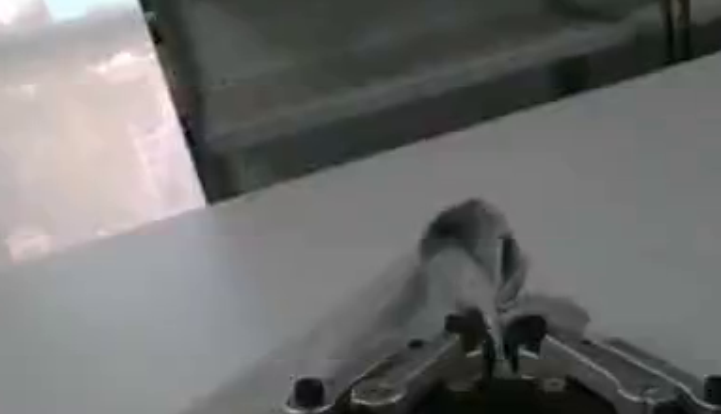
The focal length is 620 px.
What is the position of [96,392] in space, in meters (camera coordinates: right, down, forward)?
(-0.146, 0.104, 0.384)

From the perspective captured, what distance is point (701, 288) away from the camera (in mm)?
322

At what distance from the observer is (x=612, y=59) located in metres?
1.416

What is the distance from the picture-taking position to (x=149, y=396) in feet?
1.202

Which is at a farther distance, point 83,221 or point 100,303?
point 83,221

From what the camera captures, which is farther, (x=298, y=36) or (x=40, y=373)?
(x=298, y=36)

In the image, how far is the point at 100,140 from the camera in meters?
1.663

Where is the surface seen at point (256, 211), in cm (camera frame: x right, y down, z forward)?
(-9.0, 0.3, 58.0)

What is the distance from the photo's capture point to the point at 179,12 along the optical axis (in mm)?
1402

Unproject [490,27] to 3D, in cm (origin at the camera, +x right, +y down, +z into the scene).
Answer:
(31.9, -44.1, 147.4)

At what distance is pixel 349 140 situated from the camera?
1.554 m

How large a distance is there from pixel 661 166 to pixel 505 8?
47.34 inches

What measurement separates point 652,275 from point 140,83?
1.506 m

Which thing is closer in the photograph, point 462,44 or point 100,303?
point 100,303

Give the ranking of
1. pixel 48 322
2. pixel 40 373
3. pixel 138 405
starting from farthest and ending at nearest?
1. pixel 48 322
2. pixel 40 373
3. pixel 138 405

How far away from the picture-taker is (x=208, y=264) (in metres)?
0.505

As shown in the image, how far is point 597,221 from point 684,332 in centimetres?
13.5

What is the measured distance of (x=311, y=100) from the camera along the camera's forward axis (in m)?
1.203

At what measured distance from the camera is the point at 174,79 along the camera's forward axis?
0.992m

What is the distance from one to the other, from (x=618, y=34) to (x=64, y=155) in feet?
4.474

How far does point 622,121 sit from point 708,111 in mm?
82

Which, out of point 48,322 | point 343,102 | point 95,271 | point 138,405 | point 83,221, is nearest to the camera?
point 138,405

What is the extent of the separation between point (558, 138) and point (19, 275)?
19.18 inches
